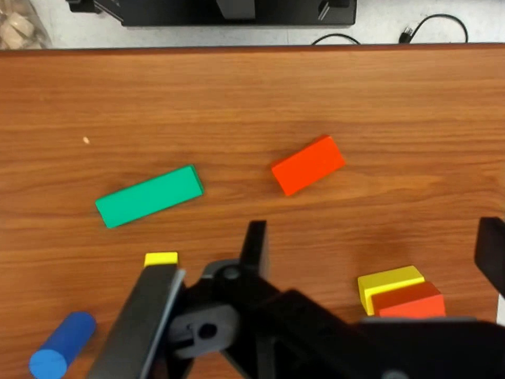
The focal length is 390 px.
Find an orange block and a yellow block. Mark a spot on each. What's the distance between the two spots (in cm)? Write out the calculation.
Orange block: at (307, 166), depth ≈ 34.4 cm
Yellow block: at (386, 280), depth ≈ 39.5 cm
Offset in the image plane ≈ 13.9 cm
Depth offset = 39.5 − 34.4 = 5.1 cm
Total distance = √(offset in the image plane² + depth offset²) = √(13.9² + 5.1²) = 14.8 cm
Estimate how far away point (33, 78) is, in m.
0.335
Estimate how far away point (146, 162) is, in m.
0.360
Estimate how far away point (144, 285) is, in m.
0.104
